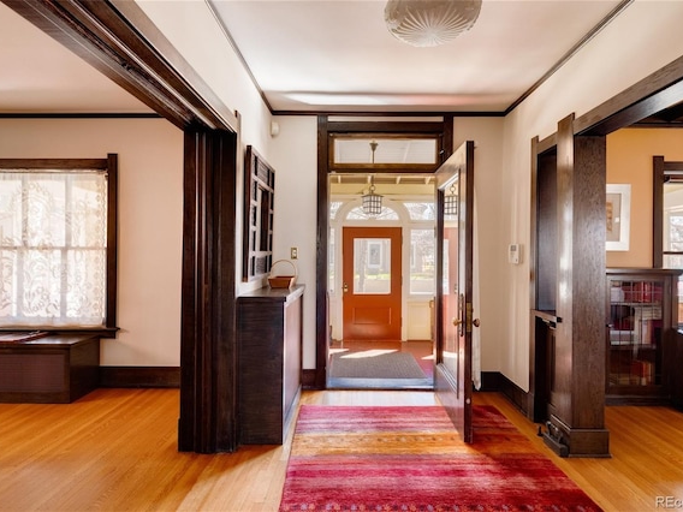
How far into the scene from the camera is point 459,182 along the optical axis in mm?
3089

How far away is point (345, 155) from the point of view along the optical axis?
16.2 ft

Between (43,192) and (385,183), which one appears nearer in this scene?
(43,192)

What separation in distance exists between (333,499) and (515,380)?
7.27 ft

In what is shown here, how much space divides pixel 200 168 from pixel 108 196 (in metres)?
1.98

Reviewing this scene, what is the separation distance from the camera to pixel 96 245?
418 cm

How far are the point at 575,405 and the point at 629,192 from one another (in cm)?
233

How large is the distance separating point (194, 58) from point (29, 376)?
10.9 ft

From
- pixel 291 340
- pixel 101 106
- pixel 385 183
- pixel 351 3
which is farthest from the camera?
pixel 385 183

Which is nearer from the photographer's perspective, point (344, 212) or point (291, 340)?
point (291, 340)

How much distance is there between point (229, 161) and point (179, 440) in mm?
1860

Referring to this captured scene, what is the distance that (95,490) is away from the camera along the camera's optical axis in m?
2.35

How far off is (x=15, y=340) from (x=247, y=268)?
7.92 ft

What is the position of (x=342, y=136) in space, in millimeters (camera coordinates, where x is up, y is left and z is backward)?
(1210, -8, -4262)

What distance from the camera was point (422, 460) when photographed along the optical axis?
2654 mm

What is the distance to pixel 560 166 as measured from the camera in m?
2.89

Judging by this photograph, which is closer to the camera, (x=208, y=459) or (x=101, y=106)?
(x=208, y=459)

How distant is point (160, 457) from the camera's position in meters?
2.70

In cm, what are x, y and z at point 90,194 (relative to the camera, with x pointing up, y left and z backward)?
(61, 246, -419)

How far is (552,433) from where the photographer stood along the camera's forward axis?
290 cm

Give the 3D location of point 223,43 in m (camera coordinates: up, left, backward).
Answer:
(1.33, 0.74, -2.66)

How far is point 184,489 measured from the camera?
7.63 ft

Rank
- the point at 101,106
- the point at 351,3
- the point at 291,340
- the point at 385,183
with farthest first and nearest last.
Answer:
1. the point at 385,183
2. the point at 101,106
3. the point at 291,340
4. the point at 351,3
